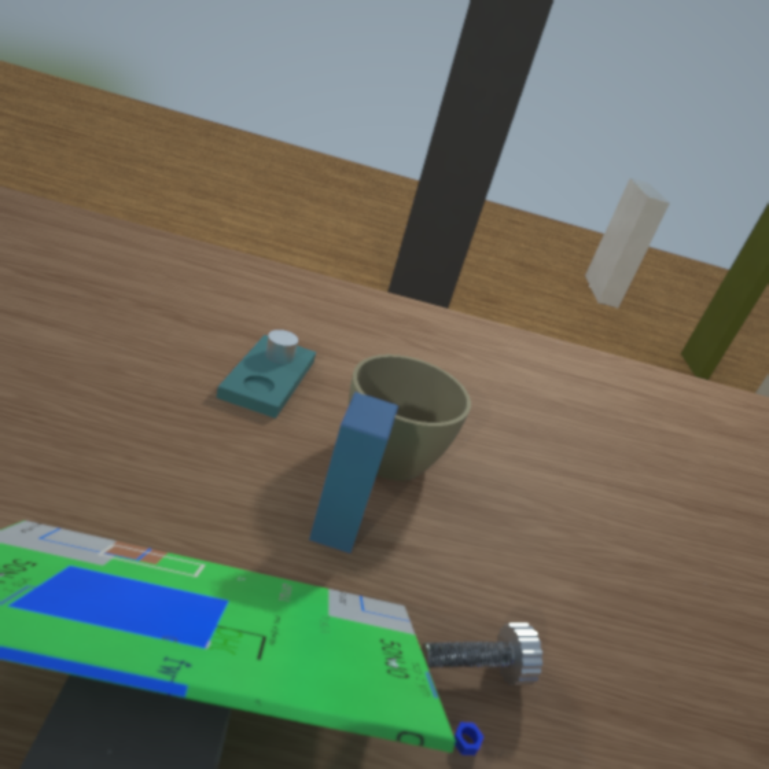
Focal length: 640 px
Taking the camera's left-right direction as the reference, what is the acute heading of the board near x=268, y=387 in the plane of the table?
78 degrees
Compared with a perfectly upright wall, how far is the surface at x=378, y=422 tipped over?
90 degrees
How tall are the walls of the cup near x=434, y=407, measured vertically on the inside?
0.042 m
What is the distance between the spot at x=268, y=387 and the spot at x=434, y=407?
0.103 m
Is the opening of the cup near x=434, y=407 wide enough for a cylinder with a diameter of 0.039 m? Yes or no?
yes
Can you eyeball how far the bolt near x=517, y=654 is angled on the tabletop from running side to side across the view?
11 degrees
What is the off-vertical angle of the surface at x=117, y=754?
90 degrees
